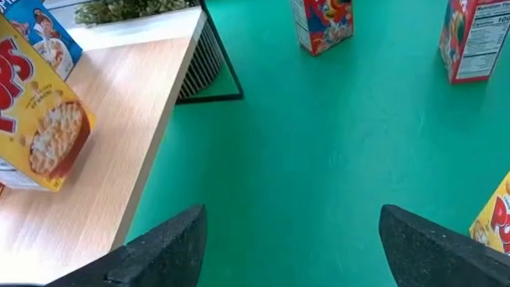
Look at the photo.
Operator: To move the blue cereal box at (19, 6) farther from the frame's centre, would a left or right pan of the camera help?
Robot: Right
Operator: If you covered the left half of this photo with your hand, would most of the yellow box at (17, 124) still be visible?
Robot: No
